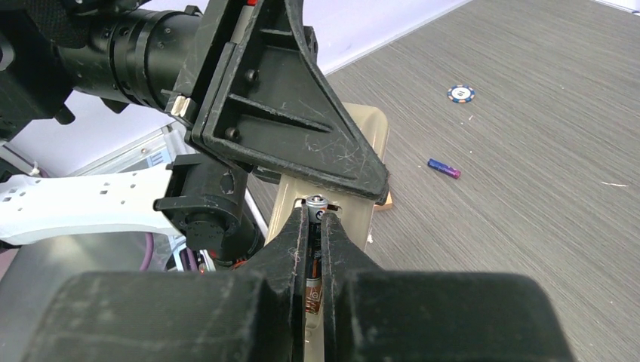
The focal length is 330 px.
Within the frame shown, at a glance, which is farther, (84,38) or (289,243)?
(84,38)

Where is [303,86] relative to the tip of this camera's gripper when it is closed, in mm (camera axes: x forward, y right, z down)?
(6, -6, -62)

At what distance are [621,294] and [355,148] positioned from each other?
346 millimetres

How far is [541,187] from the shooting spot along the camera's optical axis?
1.297 ft

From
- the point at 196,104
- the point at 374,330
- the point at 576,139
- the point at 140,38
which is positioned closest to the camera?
the point at 374,330

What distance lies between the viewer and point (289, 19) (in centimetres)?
15.2

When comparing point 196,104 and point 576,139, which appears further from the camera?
point 576,139

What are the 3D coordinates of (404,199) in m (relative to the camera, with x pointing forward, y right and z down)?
(0.421, 0.107, 0.022)

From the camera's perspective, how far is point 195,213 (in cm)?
30.4

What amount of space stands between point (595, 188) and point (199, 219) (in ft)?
1.458

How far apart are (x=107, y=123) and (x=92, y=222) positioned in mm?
294

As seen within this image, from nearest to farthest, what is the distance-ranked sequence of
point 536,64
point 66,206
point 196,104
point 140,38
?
point 196,104, point 140,38, point 66,206, point 536,64

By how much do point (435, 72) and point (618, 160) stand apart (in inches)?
11.16

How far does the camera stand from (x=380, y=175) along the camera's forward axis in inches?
5.67

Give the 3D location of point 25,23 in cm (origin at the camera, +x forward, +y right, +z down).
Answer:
(17.3, -15.8, -8.4)

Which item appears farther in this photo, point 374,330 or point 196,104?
point 196,104

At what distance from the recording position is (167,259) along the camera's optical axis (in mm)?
432

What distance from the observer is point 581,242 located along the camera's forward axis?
1.145ft

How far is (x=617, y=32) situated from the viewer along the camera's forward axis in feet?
1.748

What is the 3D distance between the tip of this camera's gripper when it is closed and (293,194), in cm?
1.8

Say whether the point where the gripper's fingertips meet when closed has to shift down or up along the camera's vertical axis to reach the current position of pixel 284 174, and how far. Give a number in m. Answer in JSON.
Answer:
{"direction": "up", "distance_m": 0.020}

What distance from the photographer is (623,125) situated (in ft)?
1.396

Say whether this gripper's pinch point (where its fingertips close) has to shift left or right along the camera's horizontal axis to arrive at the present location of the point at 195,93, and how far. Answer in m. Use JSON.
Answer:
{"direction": "left", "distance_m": 0.054}

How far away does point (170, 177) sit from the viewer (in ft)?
1.053

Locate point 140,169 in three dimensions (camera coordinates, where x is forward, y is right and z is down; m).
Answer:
(0.548, -0.308, -0.022)

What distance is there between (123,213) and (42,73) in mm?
157

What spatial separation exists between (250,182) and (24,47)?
0.328 m
